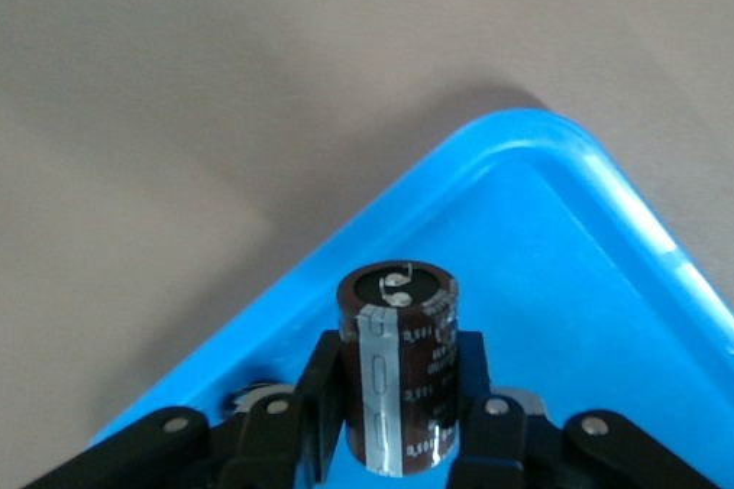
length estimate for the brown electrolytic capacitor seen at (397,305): 0.052 m.
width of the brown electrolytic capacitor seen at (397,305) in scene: 0.026 m.
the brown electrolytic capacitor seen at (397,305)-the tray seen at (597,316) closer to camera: The brown electrolytic capacitor.
